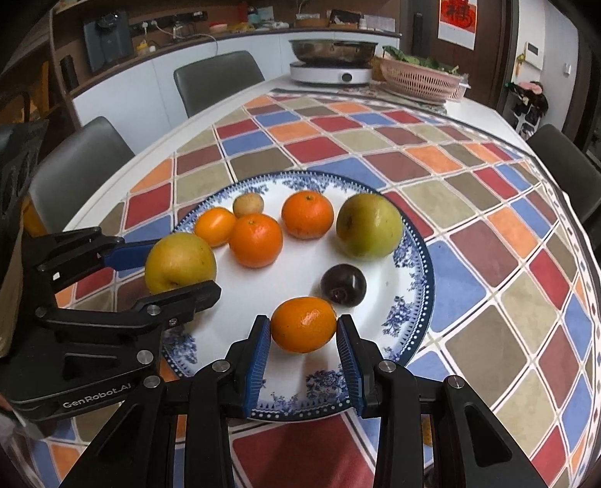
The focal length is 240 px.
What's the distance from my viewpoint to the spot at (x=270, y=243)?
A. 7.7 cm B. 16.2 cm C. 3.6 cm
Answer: B
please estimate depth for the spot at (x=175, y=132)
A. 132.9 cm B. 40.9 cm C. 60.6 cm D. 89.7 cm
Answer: B
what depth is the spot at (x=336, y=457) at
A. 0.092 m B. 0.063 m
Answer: A
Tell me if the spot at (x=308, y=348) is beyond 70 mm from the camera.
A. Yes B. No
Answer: A
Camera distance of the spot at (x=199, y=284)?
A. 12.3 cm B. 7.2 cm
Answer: A
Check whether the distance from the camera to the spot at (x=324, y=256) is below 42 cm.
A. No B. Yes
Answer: B
